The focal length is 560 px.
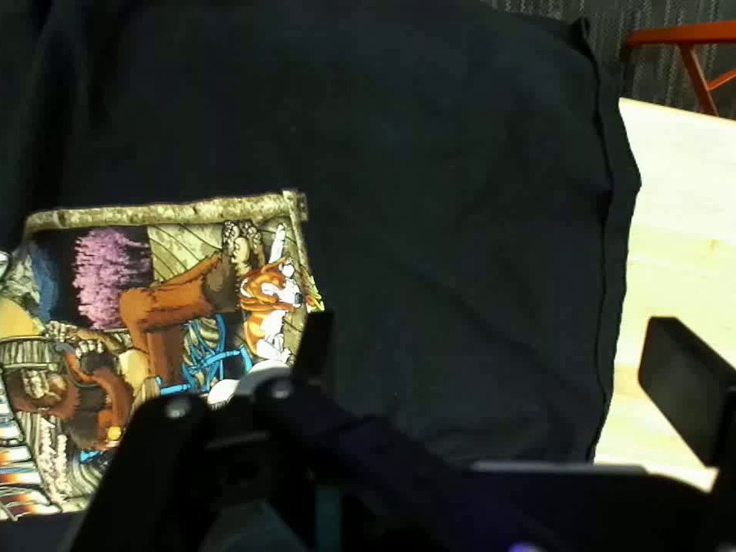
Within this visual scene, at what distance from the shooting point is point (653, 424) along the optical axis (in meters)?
0.43

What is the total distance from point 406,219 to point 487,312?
0.09m

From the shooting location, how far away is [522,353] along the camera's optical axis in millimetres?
405

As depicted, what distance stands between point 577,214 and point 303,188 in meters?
0.18

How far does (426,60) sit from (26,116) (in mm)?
242

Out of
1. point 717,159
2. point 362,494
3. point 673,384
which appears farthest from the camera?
point 717,159

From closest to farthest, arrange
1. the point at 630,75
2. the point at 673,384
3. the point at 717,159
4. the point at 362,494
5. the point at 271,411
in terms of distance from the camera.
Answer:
1. the point at 362,494
2. the point at 271,411
3. the point at 673,384
4. the point at 717,159
5. the point at 630,75

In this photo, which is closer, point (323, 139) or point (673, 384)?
point (673, 384)

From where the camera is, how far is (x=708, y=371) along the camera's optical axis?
12.6 cm

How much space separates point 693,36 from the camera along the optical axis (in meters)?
1.05

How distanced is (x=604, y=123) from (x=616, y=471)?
0.31 metres

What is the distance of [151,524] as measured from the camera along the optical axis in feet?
0.26

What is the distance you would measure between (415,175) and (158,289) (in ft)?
0.64

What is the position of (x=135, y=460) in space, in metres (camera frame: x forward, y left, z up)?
(0.094, 0.038, -0.030)

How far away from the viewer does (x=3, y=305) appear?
390mm

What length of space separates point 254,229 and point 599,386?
273 millimetres

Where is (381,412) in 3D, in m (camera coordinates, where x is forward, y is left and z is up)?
(0.414, -0.010, -0.100)

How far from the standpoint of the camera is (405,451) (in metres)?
0.09

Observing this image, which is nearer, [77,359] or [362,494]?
[362,494]

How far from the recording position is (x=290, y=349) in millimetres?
410

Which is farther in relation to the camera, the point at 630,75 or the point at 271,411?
the point at 630,75

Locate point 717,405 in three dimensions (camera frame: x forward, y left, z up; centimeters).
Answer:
(12.4, -7.9, -2.9)

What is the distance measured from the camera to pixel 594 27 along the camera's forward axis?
3.939ft
